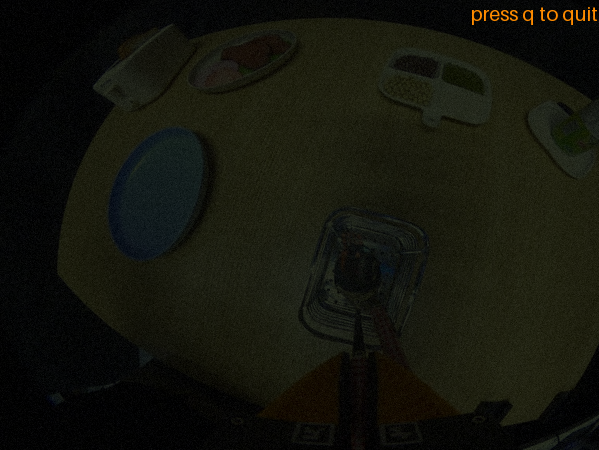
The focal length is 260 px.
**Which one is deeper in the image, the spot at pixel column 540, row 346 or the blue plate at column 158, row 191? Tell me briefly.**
The blue plate at column 158, row 191 is more distant.

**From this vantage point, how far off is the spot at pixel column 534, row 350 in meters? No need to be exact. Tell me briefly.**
Looks like 0.17 m.

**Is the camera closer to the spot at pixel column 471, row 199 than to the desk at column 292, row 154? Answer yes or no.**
Yes.

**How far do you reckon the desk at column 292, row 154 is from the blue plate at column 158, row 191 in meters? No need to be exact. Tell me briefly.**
Close to 0.20 m.

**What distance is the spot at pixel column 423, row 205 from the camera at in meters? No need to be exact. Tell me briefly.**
Somewhere near 0.24 m.

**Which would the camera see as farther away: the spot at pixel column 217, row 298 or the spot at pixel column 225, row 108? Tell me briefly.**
That's the spot at pixel column 225, row 108.

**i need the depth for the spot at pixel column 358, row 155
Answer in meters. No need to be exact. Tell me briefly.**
Its depth is about 0.27 m.

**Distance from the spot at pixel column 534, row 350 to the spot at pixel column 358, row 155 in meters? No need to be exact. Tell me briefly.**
roughly 0.35 m

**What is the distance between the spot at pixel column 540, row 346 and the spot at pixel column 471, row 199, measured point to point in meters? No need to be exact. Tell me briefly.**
roughly 0.23 m

